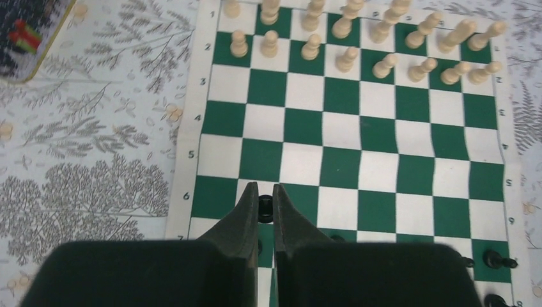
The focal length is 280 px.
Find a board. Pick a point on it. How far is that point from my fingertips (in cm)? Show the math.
Where the fingertips would meet: at (268, 191), depth ≈ 14.9 cm
Board: at (387, 150), depth ≈ 26.4 cm
Ahead = object depth - fingertip depth = 26.4 - 14.9 = 11.5 cm
Right of the fingertips ≈ 11.3 cm
Down from the fingertips ≈ -2.4 cm
Straight-line distance = √(ahead² + right² + down²) = √(11.5² + 11.3² + (-2.4)²) = 16.3 cm
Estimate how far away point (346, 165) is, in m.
0.26
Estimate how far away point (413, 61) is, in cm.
28.8
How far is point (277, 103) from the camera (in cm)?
26.4
